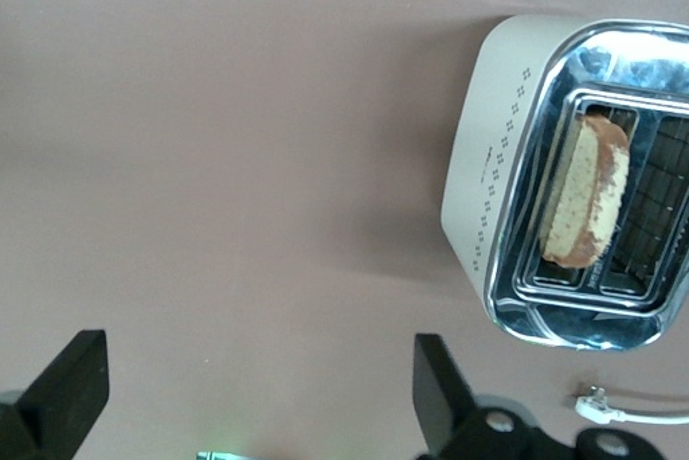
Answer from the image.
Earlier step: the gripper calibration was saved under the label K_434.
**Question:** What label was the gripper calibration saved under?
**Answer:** It was saved under K_434.

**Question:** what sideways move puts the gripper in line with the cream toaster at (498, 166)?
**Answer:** 17 centimetres to the right

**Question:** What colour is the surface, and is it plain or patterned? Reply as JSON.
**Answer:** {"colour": "pinkish beige", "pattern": "plain"}

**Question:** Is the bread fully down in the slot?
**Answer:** No, it is sticking up out of the slot.

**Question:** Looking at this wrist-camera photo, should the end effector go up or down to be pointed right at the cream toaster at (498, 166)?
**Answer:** up

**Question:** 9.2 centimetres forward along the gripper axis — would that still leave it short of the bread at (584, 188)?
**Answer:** yes

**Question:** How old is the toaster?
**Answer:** The photo can't show how old the toaster is.

